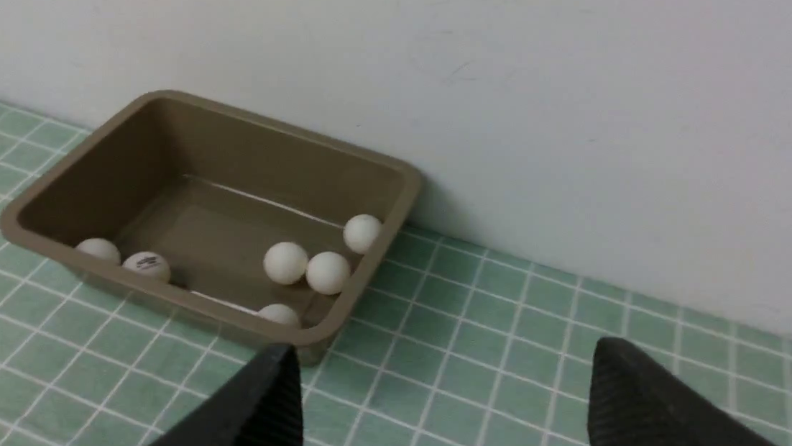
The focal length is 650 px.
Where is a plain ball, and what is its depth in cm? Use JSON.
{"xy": [286, 255], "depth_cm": 59.5}
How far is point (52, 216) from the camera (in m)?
0.572
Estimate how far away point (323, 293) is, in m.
0.602
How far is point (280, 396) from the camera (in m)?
0.103
